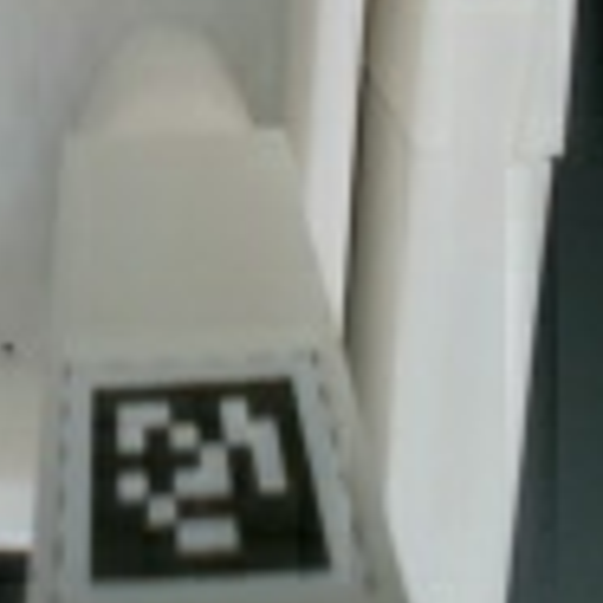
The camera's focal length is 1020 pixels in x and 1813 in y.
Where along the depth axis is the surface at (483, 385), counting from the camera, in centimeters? 15.4 centimeters or so.
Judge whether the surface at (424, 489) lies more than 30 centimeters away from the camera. no
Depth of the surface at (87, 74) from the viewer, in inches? The surface at (87, 74) sits about 6.4 inches away.
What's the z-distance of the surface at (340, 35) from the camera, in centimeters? I'd estimate 14.6 centimeters.
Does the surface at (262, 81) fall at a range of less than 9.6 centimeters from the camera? no
